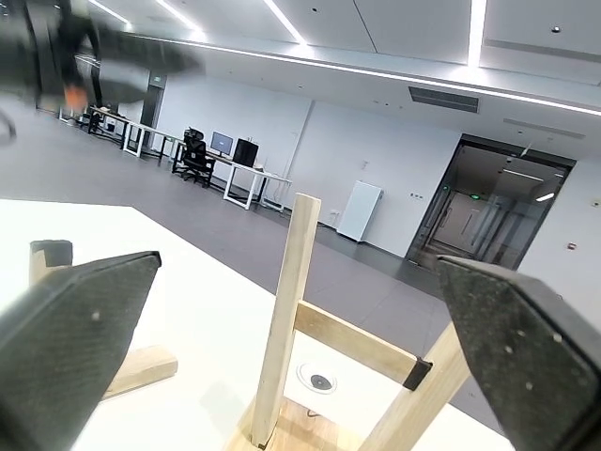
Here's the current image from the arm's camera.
From where the picture was taken, the surface at (46, 44) is about 17.2 cm away.
The distance from the camera to the surface at (125, 241) is 58.3 cm.
The estimated depth of the surface at (321, 334) from the camera is 24.2 cm.
